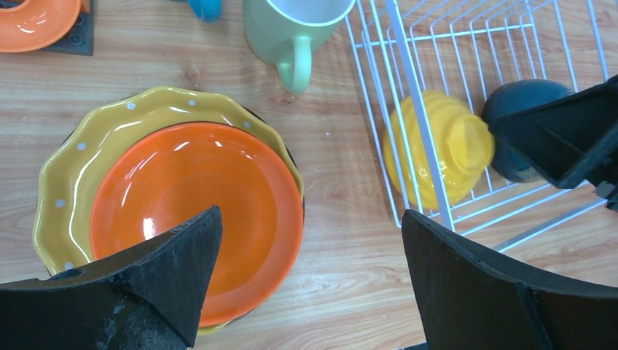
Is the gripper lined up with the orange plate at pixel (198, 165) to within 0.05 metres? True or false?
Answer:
False
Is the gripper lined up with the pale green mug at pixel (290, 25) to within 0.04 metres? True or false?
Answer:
True
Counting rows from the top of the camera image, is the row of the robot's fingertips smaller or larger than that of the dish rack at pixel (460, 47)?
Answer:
The row number is larger for the robot's fingertips.
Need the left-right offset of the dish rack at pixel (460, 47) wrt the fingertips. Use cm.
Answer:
18.6 centimetres to the right to line up with the dish rack at pixel (460, 47).
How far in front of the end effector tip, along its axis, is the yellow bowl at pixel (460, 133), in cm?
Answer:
About 13.6 centimetres.
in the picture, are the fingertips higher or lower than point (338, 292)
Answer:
In the picture, the fingertips appear higher than point (338, 292).
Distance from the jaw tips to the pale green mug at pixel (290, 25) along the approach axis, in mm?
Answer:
Around 144 millimetres to go.
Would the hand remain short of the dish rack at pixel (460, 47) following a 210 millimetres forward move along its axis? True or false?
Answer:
True
